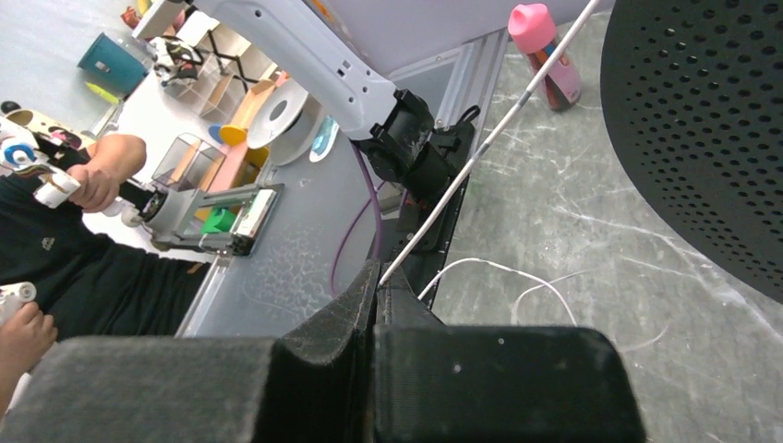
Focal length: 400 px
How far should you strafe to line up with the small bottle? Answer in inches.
right: 5.5
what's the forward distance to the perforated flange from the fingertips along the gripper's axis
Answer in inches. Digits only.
0.5
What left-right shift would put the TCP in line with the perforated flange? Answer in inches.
right: 3.1
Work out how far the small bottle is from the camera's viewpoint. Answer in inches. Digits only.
15.9
